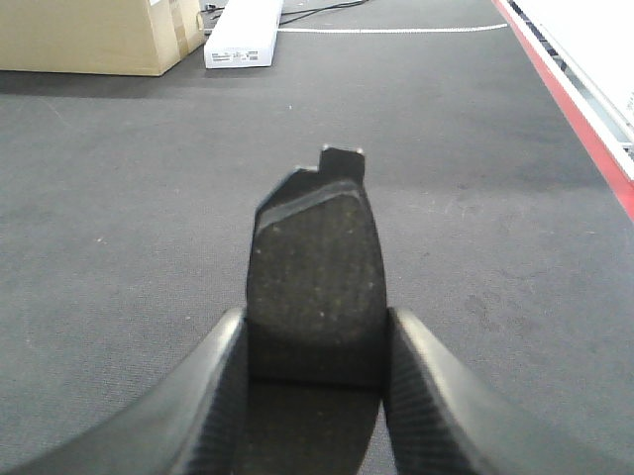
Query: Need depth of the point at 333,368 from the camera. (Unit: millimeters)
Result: It's about 120 mm away.
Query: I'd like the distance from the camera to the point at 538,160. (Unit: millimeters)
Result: It's 688 mm away.
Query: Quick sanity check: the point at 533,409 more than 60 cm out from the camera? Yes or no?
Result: no
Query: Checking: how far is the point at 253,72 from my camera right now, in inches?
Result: Roughly 40.4 in from the viewpoint.
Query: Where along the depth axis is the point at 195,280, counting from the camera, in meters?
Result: Looks like 0.515 m.
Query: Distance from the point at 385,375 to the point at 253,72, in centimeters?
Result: Around 98.8 cm.
